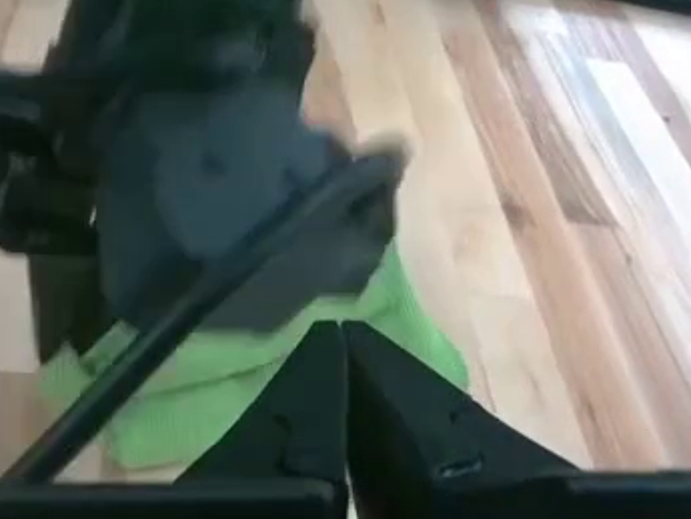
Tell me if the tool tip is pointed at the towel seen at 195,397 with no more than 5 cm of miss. no
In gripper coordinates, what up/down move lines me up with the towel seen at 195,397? 10.4 cm down
